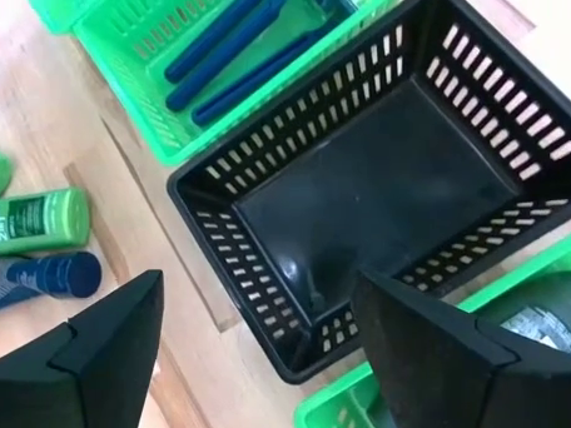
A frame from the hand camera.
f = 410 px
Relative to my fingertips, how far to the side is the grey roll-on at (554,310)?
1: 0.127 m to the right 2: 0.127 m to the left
1: 0.127 m to the right
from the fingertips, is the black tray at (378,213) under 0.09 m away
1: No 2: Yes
1: No
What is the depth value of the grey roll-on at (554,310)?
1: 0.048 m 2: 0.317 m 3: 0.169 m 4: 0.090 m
3: 0.169 m
